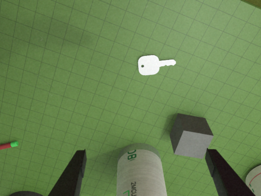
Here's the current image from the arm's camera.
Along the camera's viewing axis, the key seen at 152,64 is 329 millimeters out.
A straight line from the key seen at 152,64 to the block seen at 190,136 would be 107 millimeters long.
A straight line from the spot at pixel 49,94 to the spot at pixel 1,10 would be 121 millimeters long.
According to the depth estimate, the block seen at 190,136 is 339 millimeters from the camera.
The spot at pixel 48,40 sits 314 millimeters from the camera.
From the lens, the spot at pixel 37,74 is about 337 millimeters away.
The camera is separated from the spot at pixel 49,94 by 352 millimeters.
